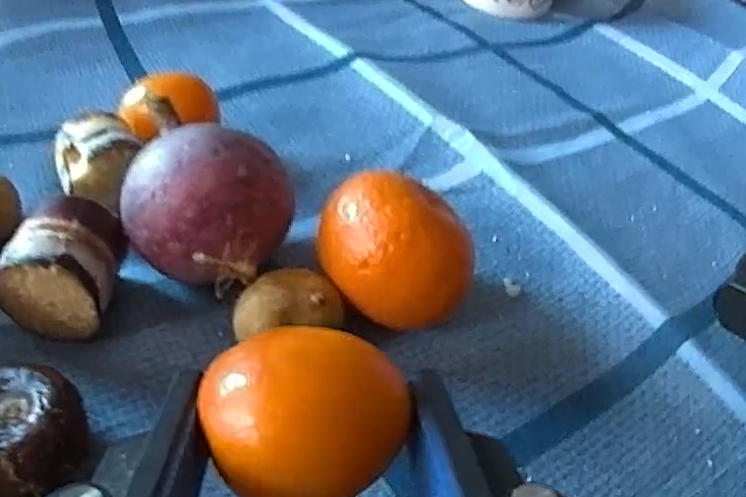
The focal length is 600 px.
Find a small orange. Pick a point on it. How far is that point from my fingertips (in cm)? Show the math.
Where the fingertips would meet: pixel (305, 390), depth ≈ 13.1 cm
Small orange: pixel (305, 414), depth ≈ 9.0 cm
Forward = object depth − fingertip depth = 9.0 − 13.1 = -4.1 cm
Right of the fingertips ≈ 0.0 cm
Down from the fingertips ≈ -0.7 cm
Total distance = √(forward² + right² + down²) = √((-4.1)² + 0.0² + (-0.7)²) = 4.2 cm
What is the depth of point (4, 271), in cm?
14.8
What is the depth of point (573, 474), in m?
0.136
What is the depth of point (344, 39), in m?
0.327
